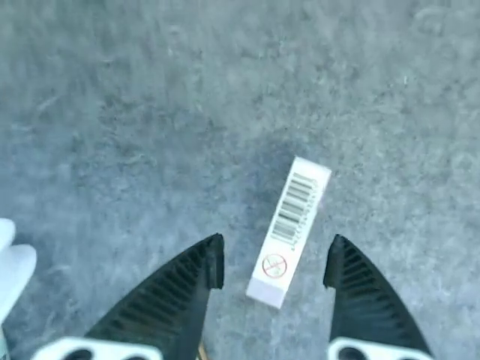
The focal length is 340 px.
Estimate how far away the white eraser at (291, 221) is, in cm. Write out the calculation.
True size ≈ 6.0 cm
Edge pixels: (262, 302), (313, 163)
Size in pixels = sqrt((313 - 262)^2 + (302 - 163)^2) = 148 px
Distance from the camera = focal length * true size / size in pixels = 340 * 6.0 / 148 = 13.8 cm
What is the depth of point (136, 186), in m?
0.15
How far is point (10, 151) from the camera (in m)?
0.16
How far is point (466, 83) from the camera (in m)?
0.14
